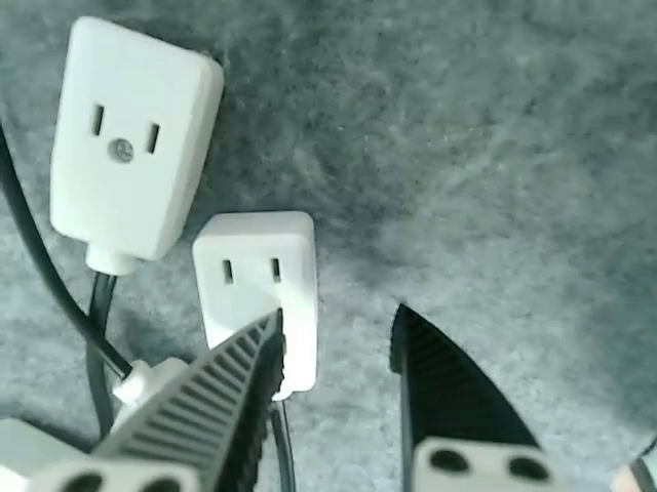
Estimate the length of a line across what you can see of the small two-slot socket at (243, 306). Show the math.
Real span ~ 3.2 cm
Endpoints: (201, 309), (317, 303)
Apparent span = sqrt((317 - 201)**2 + (309 - 303)**2) = 116 px
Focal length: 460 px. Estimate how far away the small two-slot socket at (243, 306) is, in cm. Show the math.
Depth = focal length * real span / apparent span = 460 * 3.2 / 116 = 12.7 cm
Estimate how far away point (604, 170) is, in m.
0.126
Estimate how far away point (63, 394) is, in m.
0.165
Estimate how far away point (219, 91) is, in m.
0.116
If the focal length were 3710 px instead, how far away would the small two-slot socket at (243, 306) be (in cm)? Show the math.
Depth = focal length * real span / apparent span = 3710 * 3.2 / 116 = 102.3 cm
